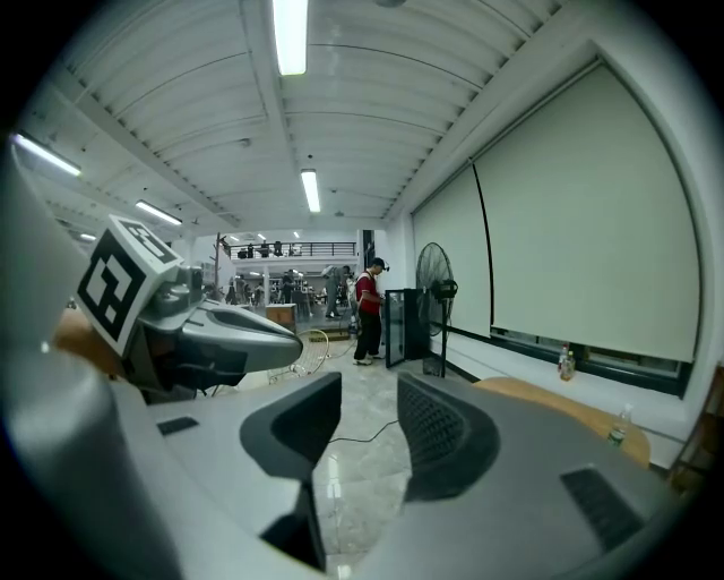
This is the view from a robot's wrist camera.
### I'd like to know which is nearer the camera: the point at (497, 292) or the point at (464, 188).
The point at (497, 292).

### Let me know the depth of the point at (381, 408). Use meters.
1.4 m, roughly.

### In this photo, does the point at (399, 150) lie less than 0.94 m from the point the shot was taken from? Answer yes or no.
No

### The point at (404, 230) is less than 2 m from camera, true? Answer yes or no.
No

